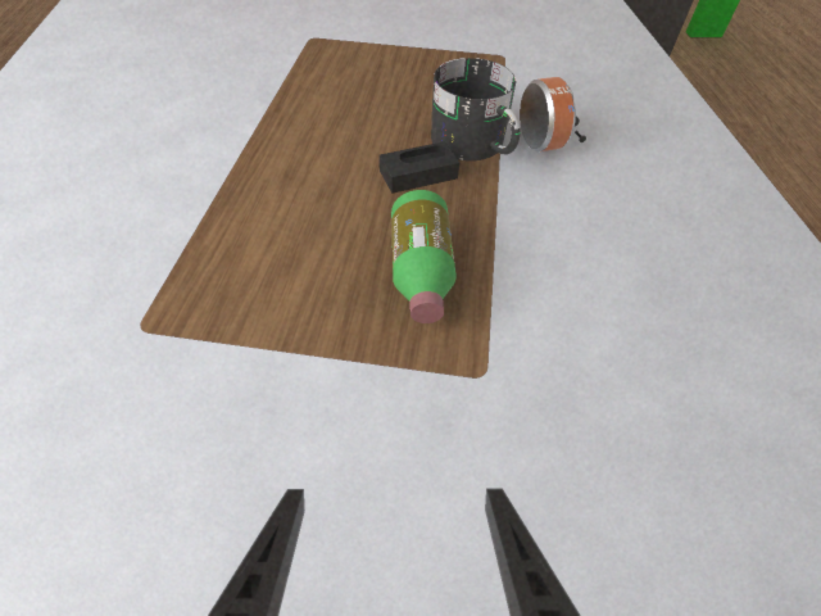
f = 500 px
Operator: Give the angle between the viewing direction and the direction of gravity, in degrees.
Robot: 38°
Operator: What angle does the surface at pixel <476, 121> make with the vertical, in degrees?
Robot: 1°
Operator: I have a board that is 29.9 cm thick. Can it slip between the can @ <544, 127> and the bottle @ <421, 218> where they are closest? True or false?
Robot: false
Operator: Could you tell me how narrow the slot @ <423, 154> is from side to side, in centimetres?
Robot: 2.3 cm
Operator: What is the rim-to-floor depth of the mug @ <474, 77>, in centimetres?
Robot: 7.9 cm
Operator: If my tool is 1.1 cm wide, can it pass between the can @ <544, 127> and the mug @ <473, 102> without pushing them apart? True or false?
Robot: true
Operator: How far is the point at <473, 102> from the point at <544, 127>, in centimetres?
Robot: 9.7 cm
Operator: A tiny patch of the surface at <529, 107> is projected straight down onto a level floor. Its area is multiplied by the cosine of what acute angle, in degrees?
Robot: 90°
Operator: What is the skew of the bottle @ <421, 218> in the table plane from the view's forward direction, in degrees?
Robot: 4°
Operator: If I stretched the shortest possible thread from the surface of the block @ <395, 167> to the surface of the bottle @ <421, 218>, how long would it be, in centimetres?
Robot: 6.7 cm
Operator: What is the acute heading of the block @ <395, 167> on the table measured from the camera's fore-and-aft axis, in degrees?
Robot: 67°
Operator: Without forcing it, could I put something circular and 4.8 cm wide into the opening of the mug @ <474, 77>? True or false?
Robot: true
